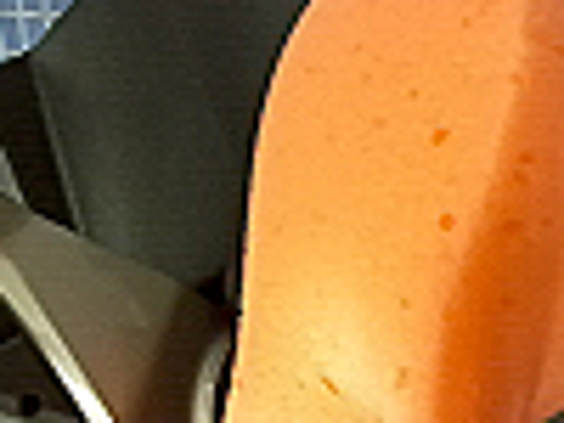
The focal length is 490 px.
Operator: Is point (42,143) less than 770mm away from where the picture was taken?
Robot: Yep.
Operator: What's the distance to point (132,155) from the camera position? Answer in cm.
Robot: Around 37.0cm.
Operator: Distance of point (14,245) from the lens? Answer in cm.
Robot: Around 20.7cm.
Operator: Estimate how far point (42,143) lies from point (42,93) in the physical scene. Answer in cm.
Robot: Around 4.6cm.
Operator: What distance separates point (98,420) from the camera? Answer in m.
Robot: Around 0.189m.
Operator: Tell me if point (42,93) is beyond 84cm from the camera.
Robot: Nope.
